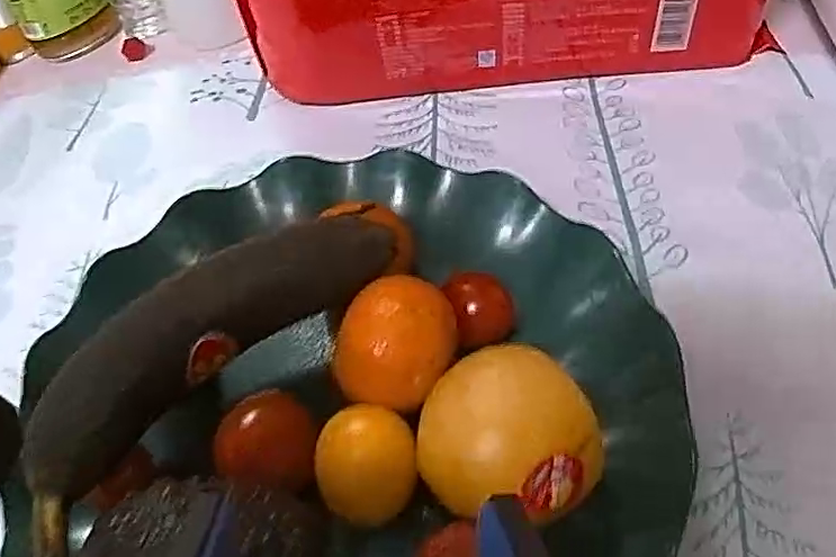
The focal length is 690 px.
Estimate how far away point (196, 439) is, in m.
0.245
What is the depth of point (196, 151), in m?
0.351
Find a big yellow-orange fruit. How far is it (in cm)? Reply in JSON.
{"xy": [505, 423], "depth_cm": 18.1}
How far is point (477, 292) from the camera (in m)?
0.234
